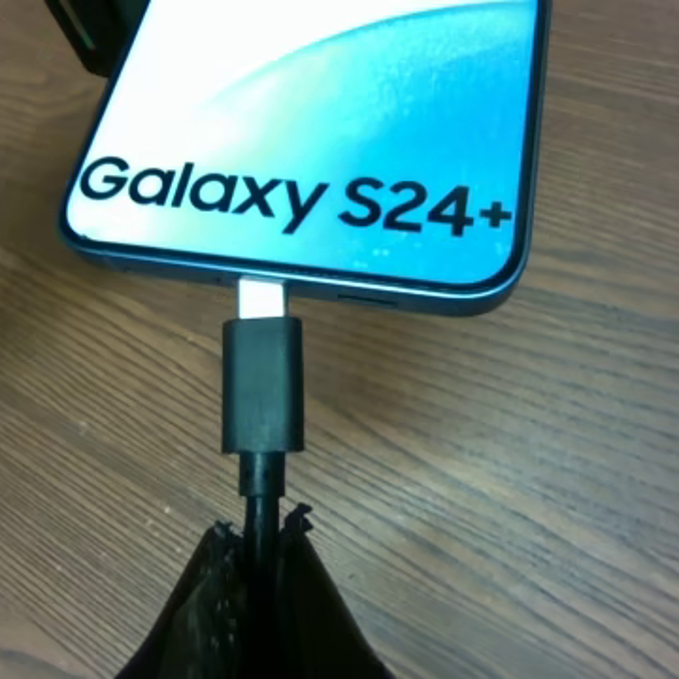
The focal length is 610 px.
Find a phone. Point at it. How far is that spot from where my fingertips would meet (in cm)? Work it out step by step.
Where the fingertips would meet: pixel (270, 562), depth ≈ 9.5 cm
Phone: pixel (308, 157), depth ≈ 9.8 cm
Ahead = object depth - fingertip depth = 9.8 - 9.5 = 0.3 cm
Right of the fingertips ≈ 0.6 cm
Down from the fingertips ≈ -6.4 cm
Distance = √(ahead² + right² + down²) = √(0.3² + 0.6² + (-6.4)²) = 6.4 cm
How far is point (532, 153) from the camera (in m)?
0.09
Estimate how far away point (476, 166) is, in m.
0.09
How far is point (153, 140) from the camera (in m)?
0.10
